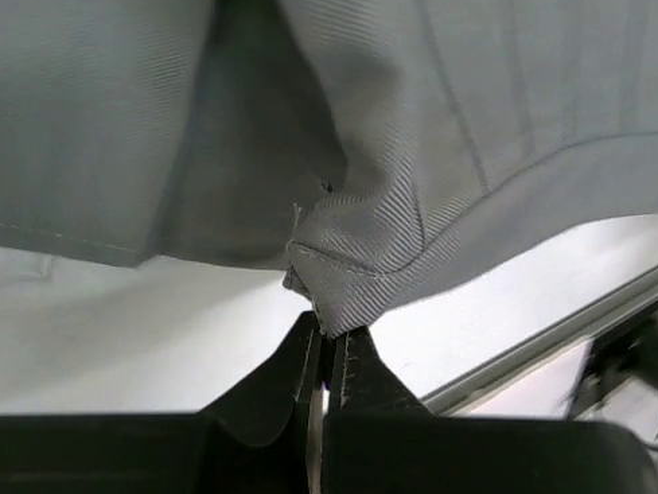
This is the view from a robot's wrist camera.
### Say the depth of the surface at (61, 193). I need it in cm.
That's 16.1 cm.

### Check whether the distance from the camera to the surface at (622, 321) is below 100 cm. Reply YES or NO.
YES

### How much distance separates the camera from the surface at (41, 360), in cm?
Approximately 18.5 cm.

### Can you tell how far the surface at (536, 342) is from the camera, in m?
Depth: 0.411 m.

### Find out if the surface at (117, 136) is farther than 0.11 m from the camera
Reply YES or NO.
YES

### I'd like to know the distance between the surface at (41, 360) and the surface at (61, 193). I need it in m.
That's roughly 0.063 m.

